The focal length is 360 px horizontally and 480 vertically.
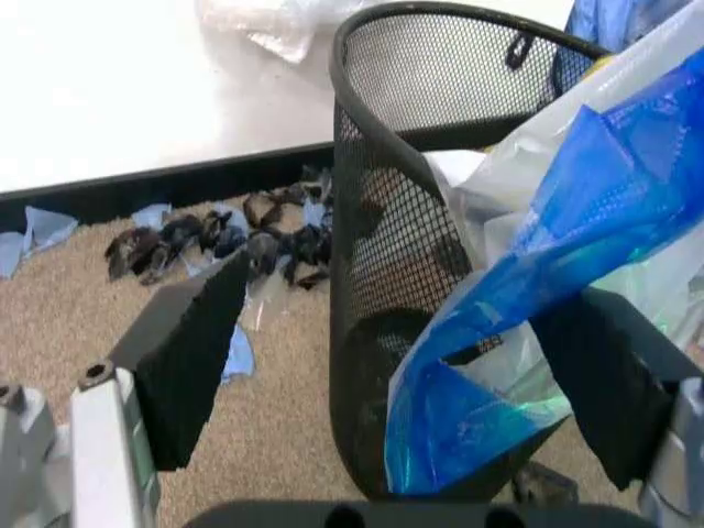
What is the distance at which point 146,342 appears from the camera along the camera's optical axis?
8.2 cm

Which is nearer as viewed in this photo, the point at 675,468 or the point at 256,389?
the point at 675,468

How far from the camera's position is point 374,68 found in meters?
0.278

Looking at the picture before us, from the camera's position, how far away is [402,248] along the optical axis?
0.170m

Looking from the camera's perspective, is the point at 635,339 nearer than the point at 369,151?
Yes

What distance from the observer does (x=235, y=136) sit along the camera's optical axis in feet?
1.671

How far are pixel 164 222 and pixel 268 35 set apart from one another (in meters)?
0.246

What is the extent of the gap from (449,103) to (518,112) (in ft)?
0.206

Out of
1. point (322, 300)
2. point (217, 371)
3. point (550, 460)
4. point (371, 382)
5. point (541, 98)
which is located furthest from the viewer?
point (322, 300)

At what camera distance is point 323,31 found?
1.327 feet

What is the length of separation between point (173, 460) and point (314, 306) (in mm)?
368

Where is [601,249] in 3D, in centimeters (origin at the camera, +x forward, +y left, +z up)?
(8.7, -6.1, 0.3)

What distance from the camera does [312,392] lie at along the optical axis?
1.269ft

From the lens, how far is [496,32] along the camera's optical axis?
0.296 m

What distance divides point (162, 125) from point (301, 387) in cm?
31.2

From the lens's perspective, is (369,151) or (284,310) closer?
(369,151)

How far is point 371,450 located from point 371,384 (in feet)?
0.216

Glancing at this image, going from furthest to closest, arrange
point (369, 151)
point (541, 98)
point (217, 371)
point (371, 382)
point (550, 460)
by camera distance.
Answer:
point (550, 460), point (541, 98), point (371, 382), point (369, 151), point (217, 371)

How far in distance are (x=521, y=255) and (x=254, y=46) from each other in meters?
0.455

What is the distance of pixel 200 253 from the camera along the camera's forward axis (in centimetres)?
46.9

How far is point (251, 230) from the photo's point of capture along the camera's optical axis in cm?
51.0

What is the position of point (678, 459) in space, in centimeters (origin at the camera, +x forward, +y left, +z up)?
(7.0, -6.4, -2.8)

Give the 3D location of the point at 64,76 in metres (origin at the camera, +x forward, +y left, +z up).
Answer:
(0.391, 0.317, 0.157)
